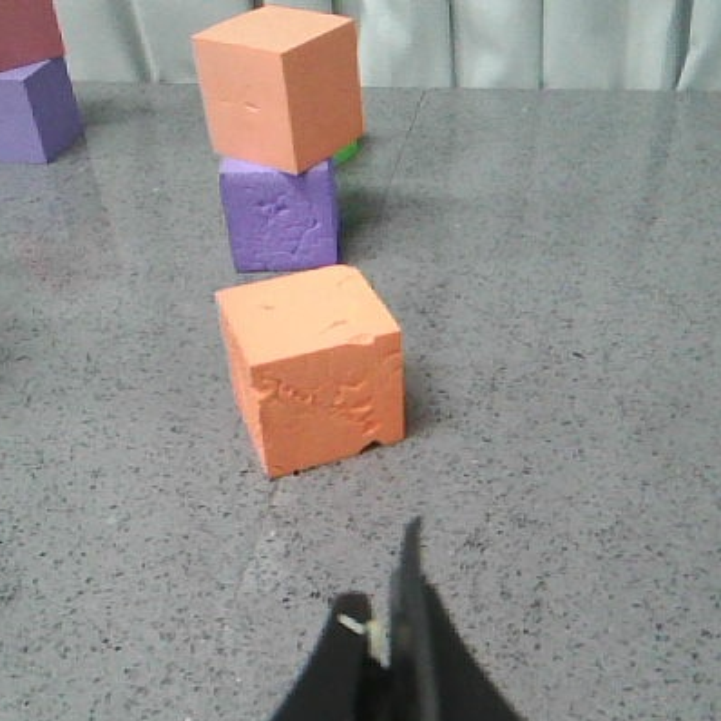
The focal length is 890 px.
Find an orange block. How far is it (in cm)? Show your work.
Location: (310, 336)
Endpoints: (297, 272), (338, 456)
Size in pixels = √((338 - 297)² + (456 - 272)²) = 189 px
Actual size ≈ 8.1 cm
Distance from the camera = focal length · actual size / size in pixels = 890 · 8.1 / 189 = 38.1 cm
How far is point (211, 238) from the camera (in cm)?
54.1
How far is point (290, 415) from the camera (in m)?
0.36
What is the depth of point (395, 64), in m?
0.71
